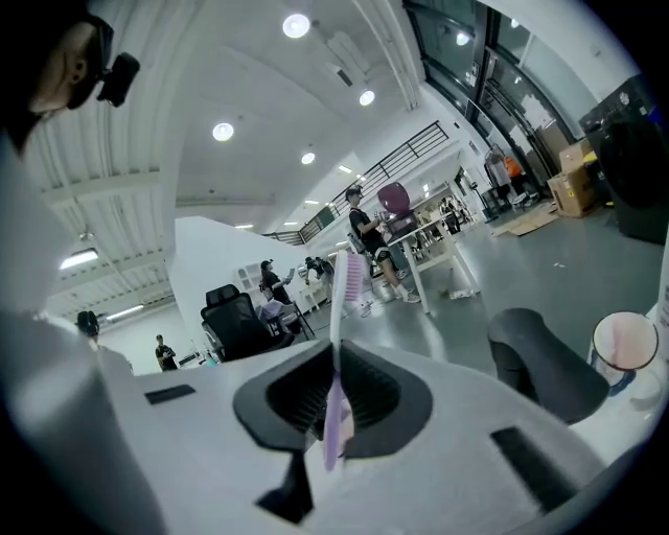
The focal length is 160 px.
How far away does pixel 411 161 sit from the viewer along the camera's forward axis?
4.614 m

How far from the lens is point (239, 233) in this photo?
13.169 ft

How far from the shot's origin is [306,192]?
24.749ft

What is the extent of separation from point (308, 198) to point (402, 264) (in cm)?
675.9

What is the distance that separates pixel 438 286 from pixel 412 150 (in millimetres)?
5137

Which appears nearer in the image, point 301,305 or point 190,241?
point 190,241

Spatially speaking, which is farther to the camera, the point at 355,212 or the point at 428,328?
the point at 355,212

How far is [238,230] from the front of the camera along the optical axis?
4.030 m

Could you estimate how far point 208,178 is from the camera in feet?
14.085

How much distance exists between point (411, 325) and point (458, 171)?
7.683 m

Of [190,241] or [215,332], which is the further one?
[190,241]

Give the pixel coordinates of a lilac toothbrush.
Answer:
[332,422]

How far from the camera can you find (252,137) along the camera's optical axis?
391.0cm

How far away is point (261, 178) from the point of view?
19.083ft

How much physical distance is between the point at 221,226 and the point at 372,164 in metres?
5.613

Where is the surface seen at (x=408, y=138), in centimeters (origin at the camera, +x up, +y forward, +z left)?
(432.4, 438.7, -249.2)

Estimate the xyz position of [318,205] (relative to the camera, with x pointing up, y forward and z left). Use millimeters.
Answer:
(3121, 8364, 1037)

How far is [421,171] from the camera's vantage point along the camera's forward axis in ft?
14.405

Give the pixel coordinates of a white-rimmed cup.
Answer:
[625,344]
